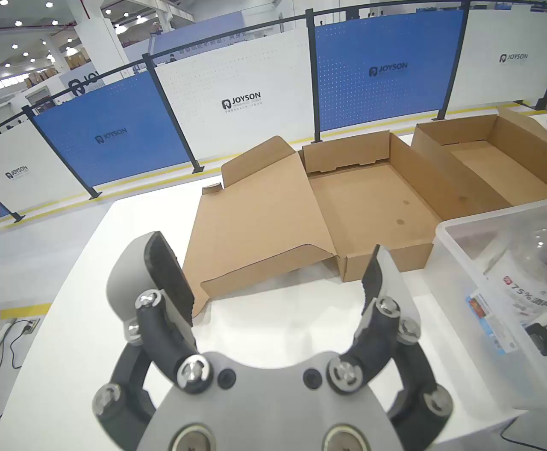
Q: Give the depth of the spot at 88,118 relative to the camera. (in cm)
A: 204.0
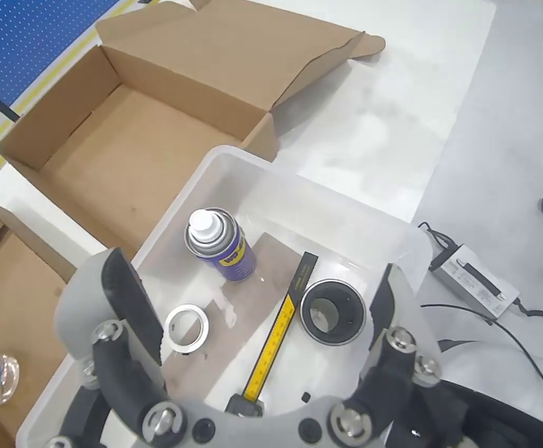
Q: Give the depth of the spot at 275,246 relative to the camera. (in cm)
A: 29.1
